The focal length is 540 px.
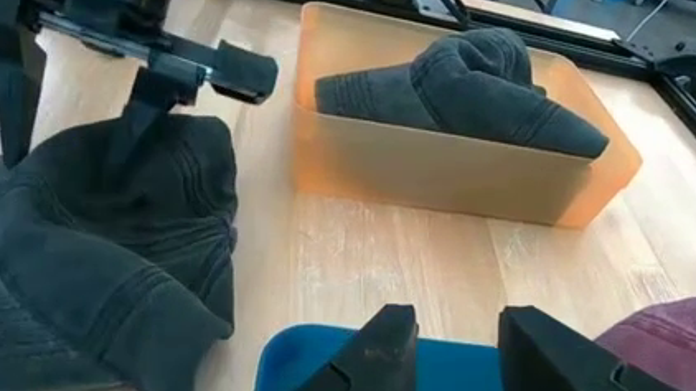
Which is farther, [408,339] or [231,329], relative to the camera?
[231,329]

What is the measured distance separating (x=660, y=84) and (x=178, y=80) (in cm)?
62.7

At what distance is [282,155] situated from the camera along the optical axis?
40.3cm

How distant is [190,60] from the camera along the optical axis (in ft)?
0.977

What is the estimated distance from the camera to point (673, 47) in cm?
333.3

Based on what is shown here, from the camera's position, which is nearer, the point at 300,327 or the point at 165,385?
the point at 300,327

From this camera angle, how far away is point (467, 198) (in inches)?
14.89

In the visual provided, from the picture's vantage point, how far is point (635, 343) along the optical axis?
0.170 meters

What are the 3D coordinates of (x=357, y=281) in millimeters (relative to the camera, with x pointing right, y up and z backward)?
(6, -52, -320)

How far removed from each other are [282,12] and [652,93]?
46.9cm

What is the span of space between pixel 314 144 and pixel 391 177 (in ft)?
0.188

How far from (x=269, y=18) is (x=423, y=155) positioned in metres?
0.311

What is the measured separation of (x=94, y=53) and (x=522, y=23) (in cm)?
50.6

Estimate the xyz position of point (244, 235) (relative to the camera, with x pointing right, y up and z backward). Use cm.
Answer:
(-6.2, -2.5, -33.3)

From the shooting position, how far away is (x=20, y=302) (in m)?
0.252

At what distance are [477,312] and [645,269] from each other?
0.158 meters

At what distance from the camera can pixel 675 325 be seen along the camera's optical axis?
0.174 m

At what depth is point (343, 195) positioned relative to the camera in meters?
0.377

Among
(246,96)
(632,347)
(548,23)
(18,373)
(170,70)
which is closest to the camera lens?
(632,347)

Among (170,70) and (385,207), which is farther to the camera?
(385,207)

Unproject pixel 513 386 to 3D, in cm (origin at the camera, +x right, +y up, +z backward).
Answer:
(2.9, -3.4, -9.0)

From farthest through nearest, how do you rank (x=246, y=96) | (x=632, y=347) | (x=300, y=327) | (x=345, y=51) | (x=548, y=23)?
(x=548, y=23), (x=345, y=51), (x=246, y=96), (x=300, y=327), (x=632, y=347)

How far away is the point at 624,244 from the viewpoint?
0.397m
